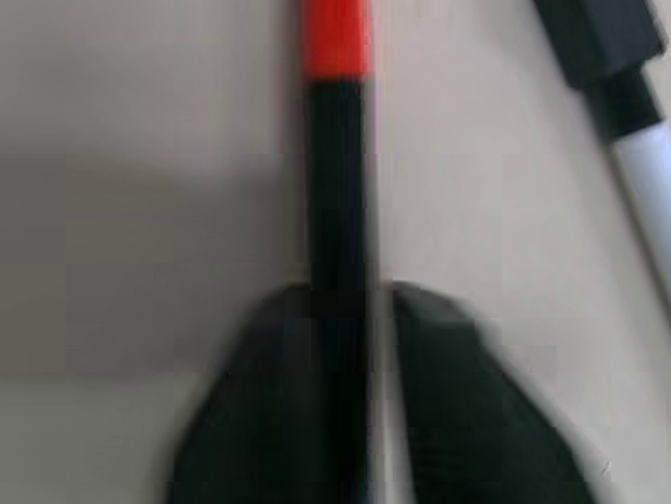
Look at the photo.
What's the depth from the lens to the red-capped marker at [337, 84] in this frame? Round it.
10cm

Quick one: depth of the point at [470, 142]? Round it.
11cm

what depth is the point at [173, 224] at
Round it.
10cm

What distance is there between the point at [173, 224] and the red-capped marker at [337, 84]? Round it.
3cm

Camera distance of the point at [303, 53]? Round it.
10cm

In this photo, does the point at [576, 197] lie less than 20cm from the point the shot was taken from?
yes

